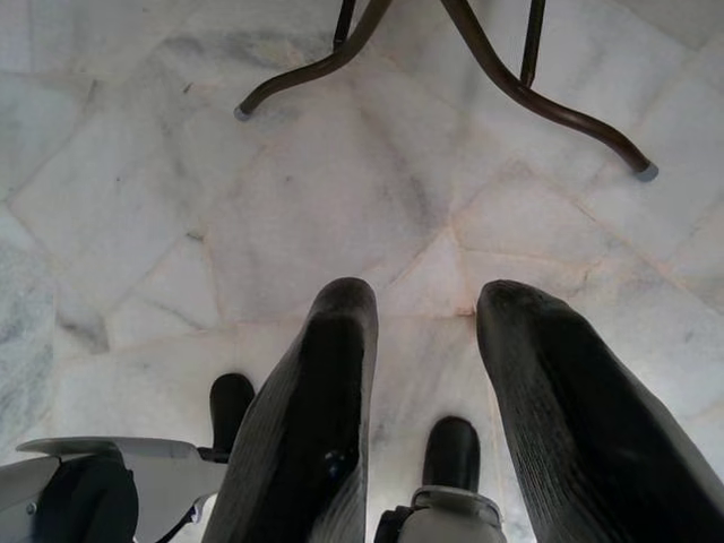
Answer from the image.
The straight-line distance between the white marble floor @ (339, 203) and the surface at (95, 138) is 50.4 cm.
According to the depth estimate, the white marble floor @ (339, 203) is 73.3 cm from the camera.
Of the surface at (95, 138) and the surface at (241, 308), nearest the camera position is the surface at (241, 308).
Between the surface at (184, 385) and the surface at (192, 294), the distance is 14.3 cm.
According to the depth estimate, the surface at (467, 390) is 64.0 cm from the camera.
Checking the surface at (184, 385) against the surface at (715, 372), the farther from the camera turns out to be the surface at (184, 385).
